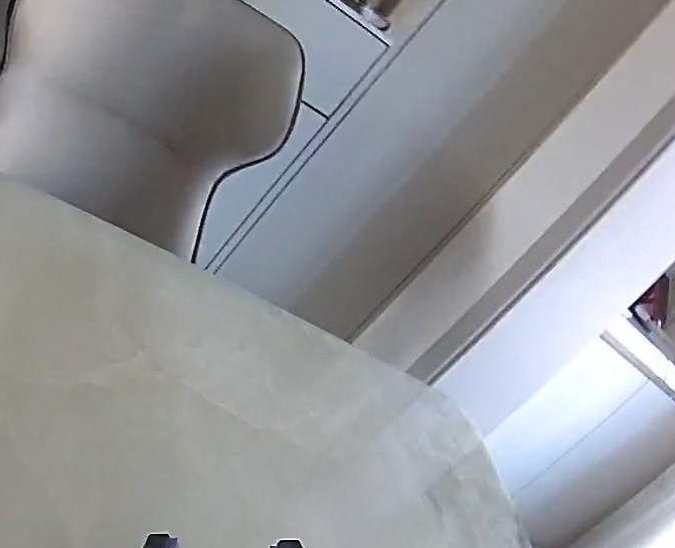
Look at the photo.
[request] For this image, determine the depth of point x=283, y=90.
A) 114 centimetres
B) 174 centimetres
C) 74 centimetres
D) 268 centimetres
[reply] A
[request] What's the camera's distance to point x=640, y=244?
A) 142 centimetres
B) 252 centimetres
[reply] A
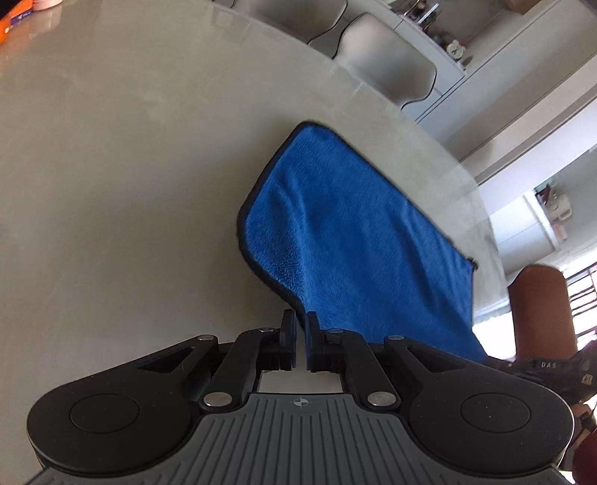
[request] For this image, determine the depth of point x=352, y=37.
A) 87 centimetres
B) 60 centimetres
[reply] A
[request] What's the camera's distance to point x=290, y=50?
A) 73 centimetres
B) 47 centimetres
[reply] B
